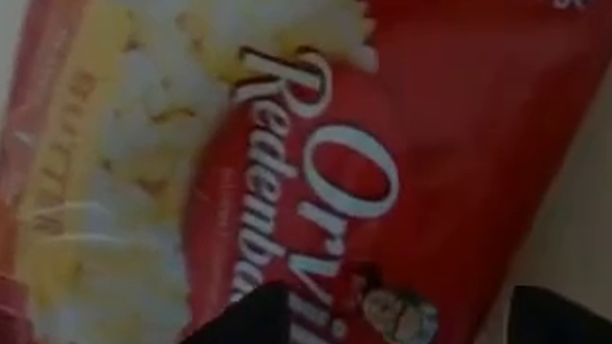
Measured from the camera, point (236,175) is four inches away.
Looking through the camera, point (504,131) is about four inches away.
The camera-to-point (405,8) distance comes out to four inches.
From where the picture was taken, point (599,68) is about three inches away.
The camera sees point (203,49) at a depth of four inches.
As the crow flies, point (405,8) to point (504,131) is one inch.
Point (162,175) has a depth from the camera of four inches.
